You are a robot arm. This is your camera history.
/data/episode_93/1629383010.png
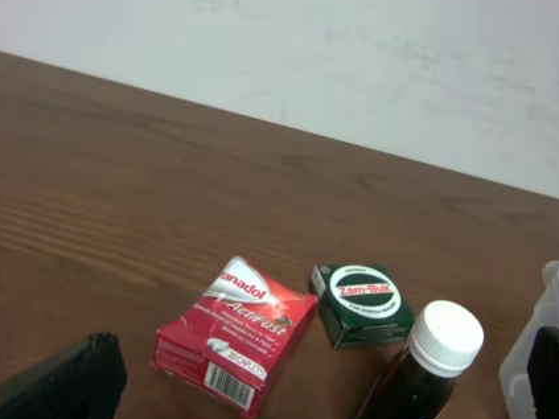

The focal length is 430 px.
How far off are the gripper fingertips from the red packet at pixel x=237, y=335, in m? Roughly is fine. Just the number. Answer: 0.18
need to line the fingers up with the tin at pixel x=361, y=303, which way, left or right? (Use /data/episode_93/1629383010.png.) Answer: right
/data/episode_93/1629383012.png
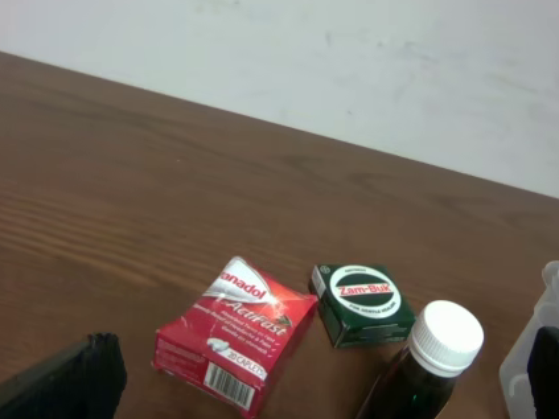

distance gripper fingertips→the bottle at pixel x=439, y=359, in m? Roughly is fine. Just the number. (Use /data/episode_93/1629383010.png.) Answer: 0.12
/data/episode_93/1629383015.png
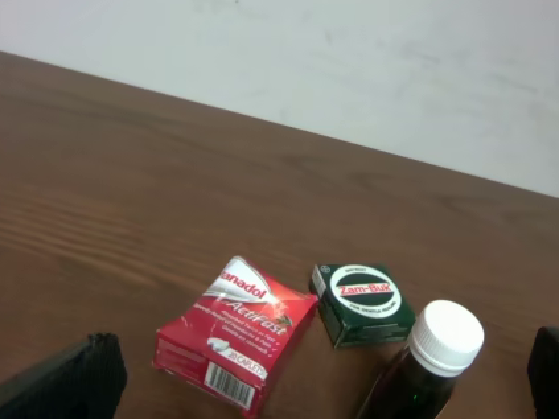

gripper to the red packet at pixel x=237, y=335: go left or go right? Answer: left
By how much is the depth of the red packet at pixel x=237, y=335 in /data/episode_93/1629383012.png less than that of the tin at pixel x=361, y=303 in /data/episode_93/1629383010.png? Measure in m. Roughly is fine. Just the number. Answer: 0.07
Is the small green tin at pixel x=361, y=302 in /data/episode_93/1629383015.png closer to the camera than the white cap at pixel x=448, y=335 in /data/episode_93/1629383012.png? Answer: No.
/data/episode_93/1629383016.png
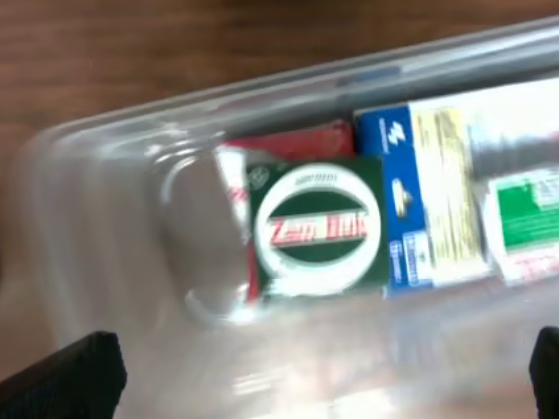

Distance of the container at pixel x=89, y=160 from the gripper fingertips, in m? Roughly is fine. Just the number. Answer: 0.21
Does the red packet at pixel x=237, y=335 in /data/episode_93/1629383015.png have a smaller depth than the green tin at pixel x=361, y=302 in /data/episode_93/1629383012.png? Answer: Yes.
